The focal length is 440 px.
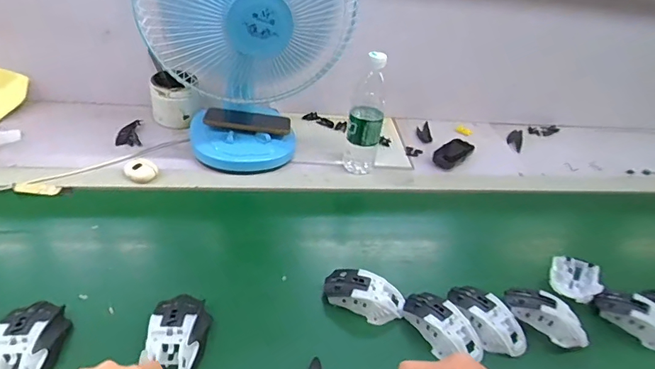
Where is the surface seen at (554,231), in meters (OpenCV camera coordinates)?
(0.550, 0.114, 1.056)

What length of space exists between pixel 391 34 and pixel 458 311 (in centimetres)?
112.2

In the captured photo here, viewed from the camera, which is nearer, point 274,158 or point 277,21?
point 277,21

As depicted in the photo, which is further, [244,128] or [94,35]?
[94,35]

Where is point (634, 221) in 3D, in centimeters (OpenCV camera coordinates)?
(74.1, 8.8, 105.3)

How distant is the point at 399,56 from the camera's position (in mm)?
1599

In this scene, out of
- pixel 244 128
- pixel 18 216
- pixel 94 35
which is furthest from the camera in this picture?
pixel 94 35

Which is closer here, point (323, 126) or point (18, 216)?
point (18, 216)

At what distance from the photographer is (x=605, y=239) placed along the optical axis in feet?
3.61

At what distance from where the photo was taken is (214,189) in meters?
0.77

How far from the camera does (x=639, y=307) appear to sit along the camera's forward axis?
0.66 m

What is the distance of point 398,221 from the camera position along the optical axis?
30.82 inches

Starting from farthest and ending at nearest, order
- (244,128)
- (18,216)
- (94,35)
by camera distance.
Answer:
1. (94,35)
2. (244,128)
3. (18,216)

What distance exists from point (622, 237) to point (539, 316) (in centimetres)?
65.0

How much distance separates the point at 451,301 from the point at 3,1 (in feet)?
3.23

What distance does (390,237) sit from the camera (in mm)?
755

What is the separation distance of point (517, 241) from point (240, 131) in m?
0.60

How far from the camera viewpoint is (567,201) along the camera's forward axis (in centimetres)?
98.7

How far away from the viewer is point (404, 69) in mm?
1669

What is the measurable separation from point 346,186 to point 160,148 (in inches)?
14.53

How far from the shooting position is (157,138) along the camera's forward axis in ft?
2.89

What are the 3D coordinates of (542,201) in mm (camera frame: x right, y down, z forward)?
(485, 39, 985)

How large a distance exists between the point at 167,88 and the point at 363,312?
1.891 ft
